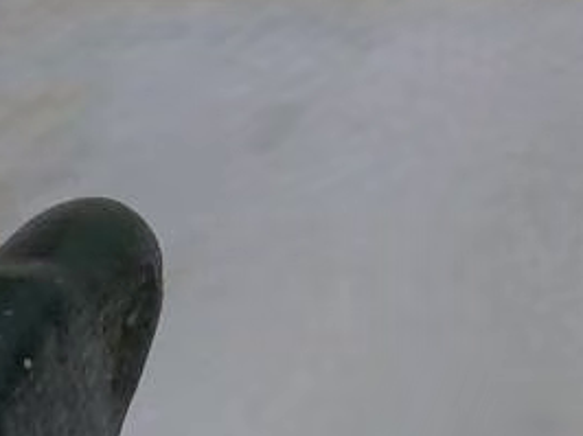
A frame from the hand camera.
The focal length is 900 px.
farther item, pixel (573, 211) vs pixel (136, 88) = pixel (573, 211)
distance between pixel (55, 95) and pixel (82, 281) (inches) = 4.0
pixel (421, 53) depth estimate (inches) = 8.4
pixel (239, 426) depth value (inches) = 10.5
distance camera to pixel (82, 281) (inches) = 3.2
camera range to pixel (55, 95) (inches) = 6.9
lens-to-pixel (305, 75) distance (inches) = 7.9
